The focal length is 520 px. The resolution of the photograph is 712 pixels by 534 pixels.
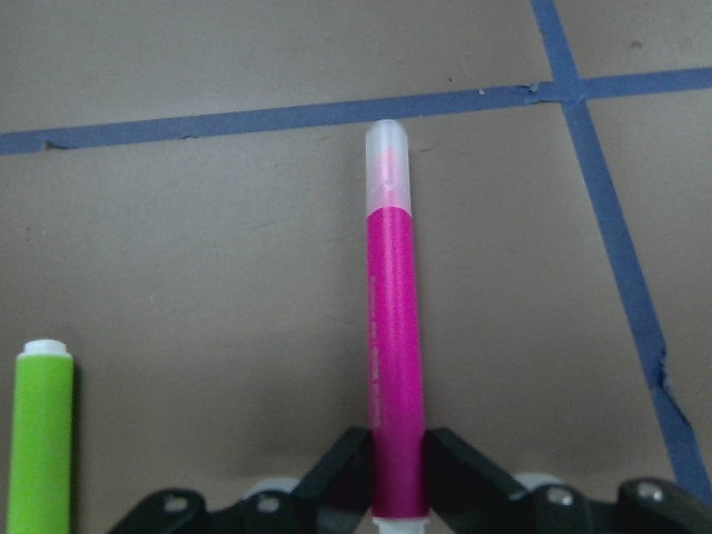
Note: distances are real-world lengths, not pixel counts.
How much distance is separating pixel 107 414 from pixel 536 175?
0.17m

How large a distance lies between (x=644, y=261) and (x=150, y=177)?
18.0 cm

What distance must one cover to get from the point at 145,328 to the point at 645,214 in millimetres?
179

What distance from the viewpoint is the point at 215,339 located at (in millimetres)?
171

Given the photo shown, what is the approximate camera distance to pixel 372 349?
15.8cm

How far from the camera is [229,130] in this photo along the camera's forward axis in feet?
0.66

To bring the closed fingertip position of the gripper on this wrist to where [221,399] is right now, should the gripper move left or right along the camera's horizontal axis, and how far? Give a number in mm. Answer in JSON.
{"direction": "left", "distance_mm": 55}

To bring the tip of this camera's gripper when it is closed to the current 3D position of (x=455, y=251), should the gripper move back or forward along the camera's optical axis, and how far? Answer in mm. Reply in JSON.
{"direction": "forward", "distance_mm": 21}

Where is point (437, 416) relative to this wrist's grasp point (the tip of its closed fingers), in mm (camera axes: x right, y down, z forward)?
(13, -11, 1)

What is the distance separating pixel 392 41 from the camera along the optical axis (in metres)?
0.21

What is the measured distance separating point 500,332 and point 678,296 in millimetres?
62

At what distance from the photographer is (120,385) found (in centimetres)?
16.7

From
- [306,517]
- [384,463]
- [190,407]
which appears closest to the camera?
[306,517]

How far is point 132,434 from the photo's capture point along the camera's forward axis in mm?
161

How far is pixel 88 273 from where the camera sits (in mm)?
180

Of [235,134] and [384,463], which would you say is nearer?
[384,463]

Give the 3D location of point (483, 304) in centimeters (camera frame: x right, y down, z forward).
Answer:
(4.2, 1.3, 17.4)

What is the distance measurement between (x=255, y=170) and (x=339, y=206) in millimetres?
35

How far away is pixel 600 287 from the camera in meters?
0.17

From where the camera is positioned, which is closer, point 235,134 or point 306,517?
point 306,517

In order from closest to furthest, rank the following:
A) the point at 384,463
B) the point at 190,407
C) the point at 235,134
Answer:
the point at 384,463 < the point at 190,407 < the point at 235,134

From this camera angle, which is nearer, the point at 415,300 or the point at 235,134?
the point at 415,300

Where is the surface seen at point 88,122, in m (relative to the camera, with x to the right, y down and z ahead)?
(-0.106, -0.057, 0.203)

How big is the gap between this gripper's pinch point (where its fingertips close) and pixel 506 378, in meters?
0.04

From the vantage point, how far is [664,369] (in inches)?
6.49

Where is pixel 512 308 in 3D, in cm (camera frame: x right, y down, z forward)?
(5.2, 1.4, 17.3)

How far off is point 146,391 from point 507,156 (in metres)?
0.15
